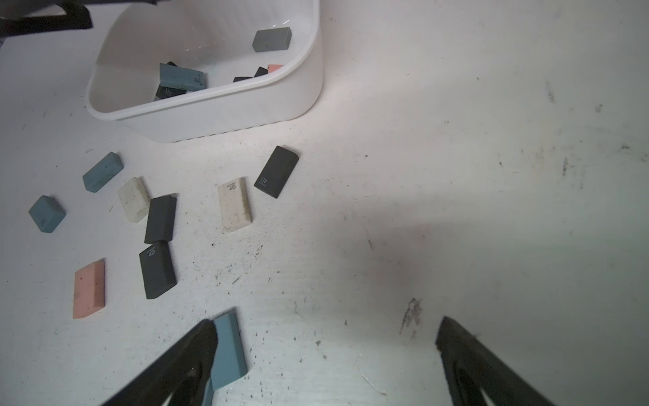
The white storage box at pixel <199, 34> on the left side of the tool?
yes
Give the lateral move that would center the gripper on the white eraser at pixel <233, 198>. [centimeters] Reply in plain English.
Relative to the jaws, the side-to-side position of the white eraser at pixel <233, 198> is 9.1 centimeters left.
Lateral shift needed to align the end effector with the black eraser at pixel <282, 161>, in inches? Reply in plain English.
The left-right offset of the black eraser at pixel <282, 161> with respect to the end effector is 1.7 inches left.
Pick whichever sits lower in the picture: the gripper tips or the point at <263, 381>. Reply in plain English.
The point at <263, 381> is lower in the picture.
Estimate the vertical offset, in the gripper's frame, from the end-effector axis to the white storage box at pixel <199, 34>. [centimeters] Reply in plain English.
For the arm to point straight at the white storage box at pixel <199, 34>, its up/down shift in the gripper's own frame is 13.8 centimeters up.
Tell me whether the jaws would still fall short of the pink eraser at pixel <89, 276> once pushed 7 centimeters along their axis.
yes
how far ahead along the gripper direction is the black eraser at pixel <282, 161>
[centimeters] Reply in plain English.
To be level with the black eraser at pixel <282, 161>, the gripper must still advance 15.2 centimeters.
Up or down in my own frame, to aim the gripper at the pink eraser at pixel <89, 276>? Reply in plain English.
For pointing at the pink eraser at pixel <89, 276>, the required vertical shift in the gripper frame is down.
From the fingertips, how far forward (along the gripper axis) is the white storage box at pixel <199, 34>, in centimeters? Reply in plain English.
The gripper's remaining advance to be level with the white storage box at pixel <199, 34> is 30.2 centimeters.
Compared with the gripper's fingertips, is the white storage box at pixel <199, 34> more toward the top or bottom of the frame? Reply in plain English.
The white storage box at pixel <199, 34> is closer to the top edge than the gripper's fingertips.
